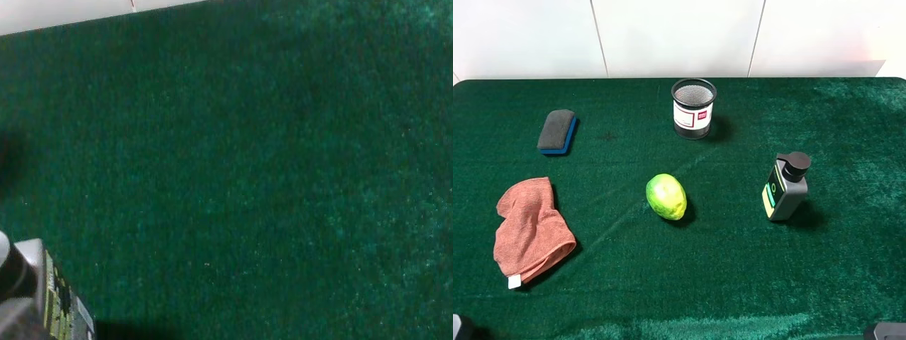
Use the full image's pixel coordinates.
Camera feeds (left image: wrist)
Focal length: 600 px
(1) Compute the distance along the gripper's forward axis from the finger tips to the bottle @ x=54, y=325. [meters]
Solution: 0.176 meters
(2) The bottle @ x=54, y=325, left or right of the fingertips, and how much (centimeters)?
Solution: left: 11.1 centimeters
